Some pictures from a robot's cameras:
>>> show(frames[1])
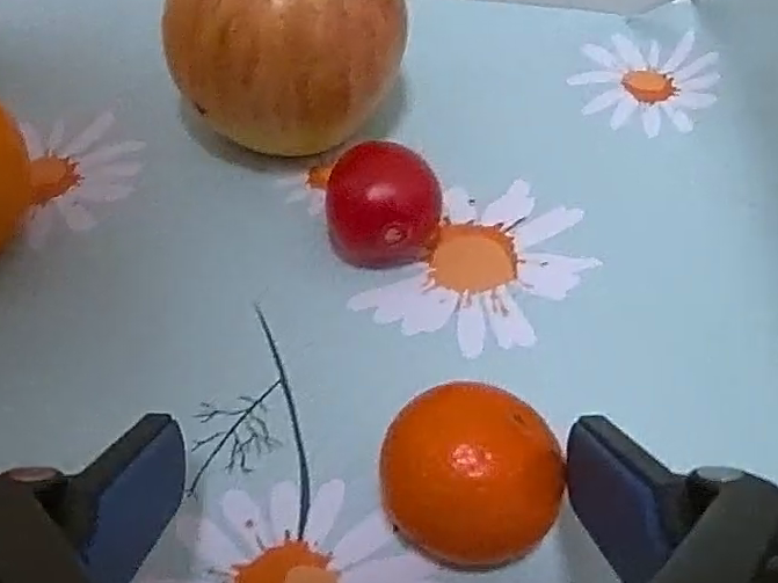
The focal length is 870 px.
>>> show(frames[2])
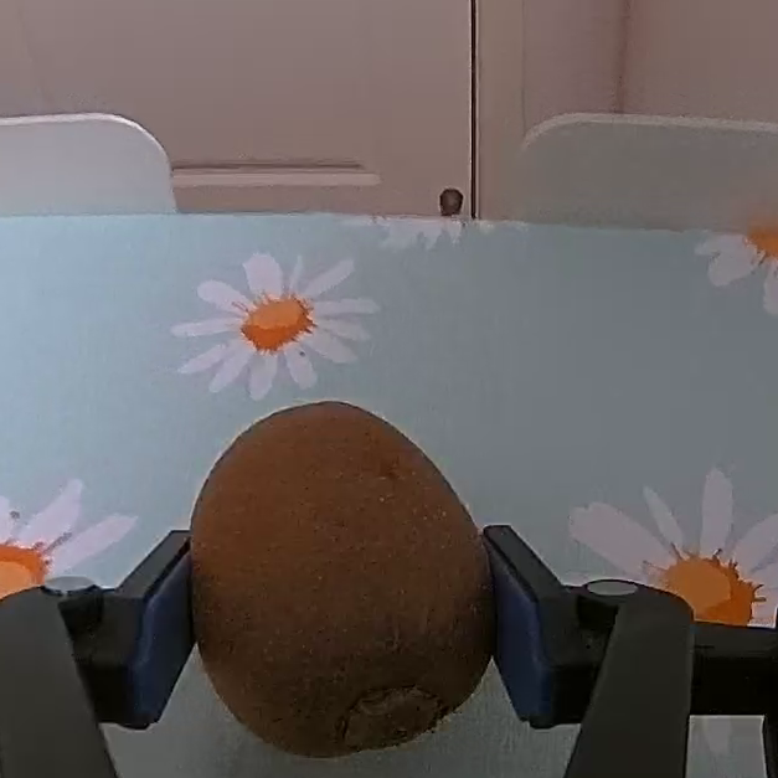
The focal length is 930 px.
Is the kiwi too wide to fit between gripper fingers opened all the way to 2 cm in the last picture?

Yes.

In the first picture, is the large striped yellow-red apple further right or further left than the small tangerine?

Left.

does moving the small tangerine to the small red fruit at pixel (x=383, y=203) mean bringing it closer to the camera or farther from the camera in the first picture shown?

Farther.

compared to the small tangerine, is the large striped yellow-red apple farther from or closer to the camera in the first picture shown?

Farther.

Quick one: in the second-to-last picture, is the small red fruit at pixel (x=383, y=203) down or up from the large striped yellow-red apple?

Down.

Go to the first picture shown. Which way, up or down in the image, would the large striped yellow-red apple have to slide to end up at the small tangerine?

Down.

